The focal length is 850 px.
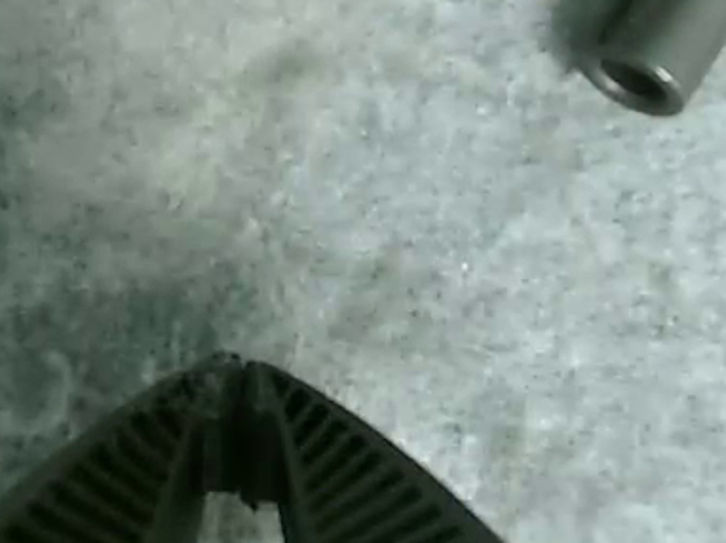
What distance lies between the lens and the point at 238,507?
0.13m

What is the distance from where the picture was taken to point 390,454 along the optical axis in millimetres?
103

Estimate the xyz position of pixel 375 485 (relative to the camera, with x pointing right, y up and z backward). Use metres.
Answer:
(0.001, -0.024, -0.099)

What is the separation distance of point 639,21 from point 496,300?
47 mm

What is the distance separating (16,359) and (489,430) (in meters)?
0.08

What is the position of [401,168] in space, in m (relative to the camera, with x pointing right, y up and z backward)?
(0.006, 0.017, -0.140)

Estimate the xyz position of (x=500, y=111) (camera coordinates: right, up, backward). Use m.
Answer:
(0.023, 0.026, -0.141)

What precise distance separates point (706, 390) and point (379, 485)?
64mm

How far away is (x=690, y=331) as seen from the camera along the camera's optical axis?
138mm

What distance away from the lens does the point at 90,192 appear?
0.14 meters

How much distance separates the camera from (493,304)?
13.8cm

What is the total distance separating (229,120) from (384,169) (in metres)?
0.03

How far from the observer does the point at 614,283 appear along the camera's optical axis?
139 mm

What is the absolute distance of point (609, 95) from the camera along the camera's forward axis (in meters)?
0.14

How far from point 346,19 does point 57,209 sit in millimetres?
58

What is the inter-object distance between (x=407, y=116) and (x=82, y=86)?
0.06 meters

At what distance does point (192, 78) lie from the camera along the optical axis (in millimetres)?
141

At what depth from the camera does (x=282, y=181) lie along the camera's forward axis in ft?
0.46
